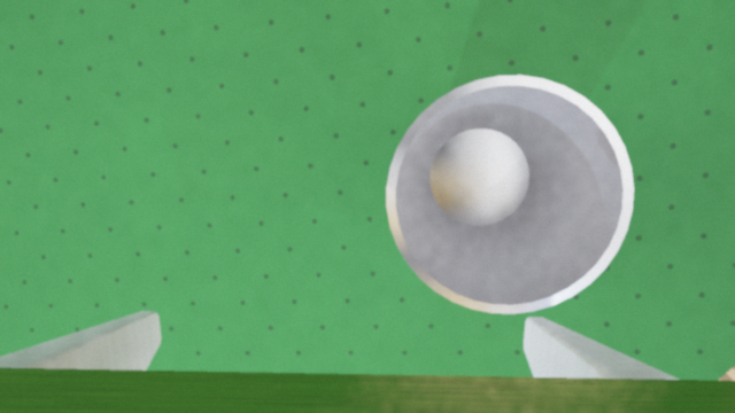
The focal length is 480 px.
Need depth of the cup seen at x=510, y=194 from the camera. Answer in mm.
=> 234
which one closer to camera, point x=109, y=122 or point x=734, y=15?
=> point x=734, y=15
Could you tell me how far apart the cup seen at x=510, y=194 and point x=623, y=309 really are, in mm?
=> 80
What distance separates point x=369, y=366 from the camera, in mm?
=> 259
